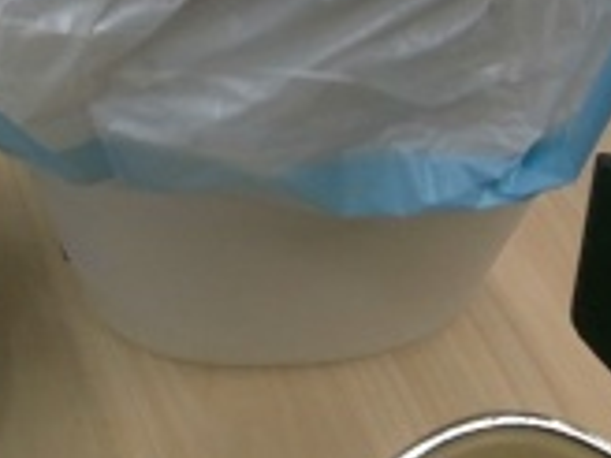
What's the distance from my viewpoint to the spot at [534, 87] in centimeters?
About 16.2 cm.
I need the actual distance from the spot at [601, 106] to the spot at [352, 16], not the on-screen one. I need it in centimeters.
About 4.9 cm.
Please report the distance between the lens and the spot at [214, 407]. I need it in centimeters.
About 34.5 cm.
